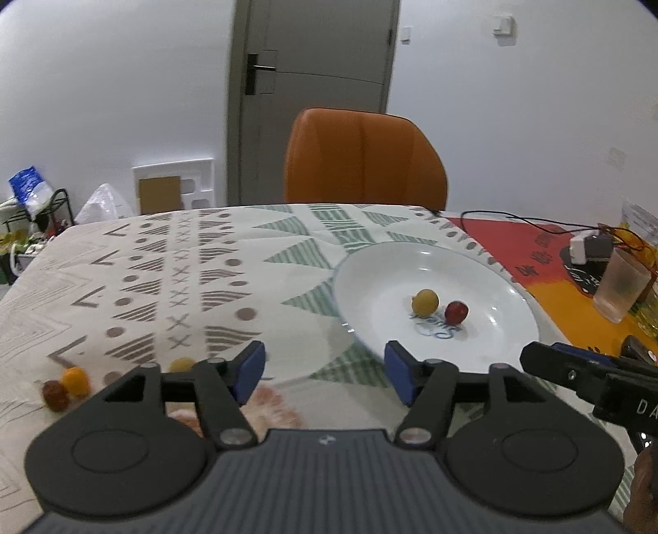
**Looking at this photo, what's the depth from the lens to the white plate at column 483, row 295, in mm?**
308mm

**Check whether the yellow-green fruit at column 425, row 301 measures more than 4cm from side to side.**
No

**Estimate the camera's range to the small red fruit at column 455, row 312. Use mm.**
274mm

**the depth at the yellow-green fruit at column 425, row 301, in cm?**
28.2cm

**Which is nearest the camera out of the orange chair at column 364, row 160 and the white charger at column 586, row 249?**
The white charger

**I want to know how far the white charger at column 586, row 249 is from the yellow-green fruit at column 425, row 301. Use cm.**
46.6cm

